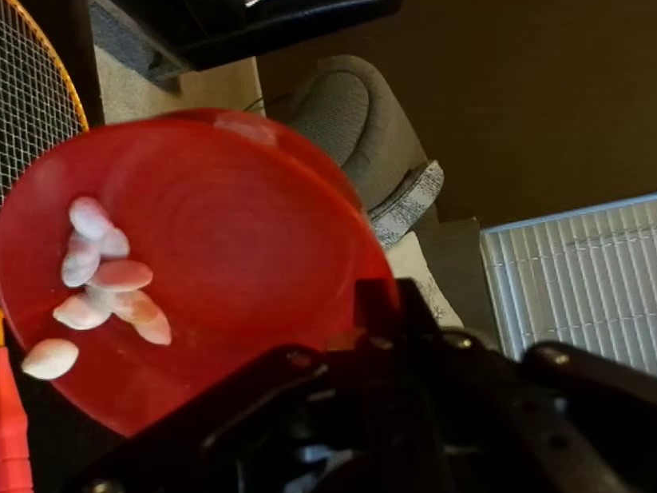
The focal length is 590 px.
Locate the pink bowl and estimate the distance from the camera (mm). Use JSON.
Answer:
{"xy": [239, 234], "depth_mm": 188}

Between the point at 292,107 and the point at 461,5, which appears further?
the point at 461,5

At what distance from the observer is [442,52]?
2.53m

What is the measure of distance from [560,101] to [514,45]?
0.29 m

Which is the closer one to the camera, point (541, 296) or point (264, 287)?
point (264, 287)

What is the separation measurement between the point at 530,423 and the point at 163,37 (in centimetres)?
160.7

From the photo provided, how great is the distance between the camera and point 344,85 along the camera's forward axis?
4.711 feet

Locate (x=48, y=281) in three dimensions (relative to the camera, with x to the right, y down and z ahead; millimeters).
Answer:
(-91, 11, 183)

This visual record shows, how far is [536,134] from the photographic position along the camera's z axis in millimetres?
2474

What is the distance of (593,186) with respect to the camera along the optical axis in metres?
2.45

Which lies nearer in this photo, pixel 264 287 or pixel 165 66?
pixel 264 287

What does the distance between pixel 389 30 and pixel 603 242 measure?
4.110 feet

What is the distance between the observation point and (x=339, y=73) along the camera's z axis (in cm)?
144.1

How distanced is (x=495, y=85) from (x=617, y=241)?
800 mm

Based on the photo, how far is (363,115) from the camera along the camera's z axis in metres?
1.46

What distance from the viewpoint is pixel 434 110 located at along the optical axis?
253.9 cm

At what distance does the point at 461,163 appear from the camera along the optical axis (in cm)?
252.4

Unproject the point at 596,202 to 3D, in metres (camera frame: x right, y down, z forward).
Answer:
(1.071, -0.177, 2.449)
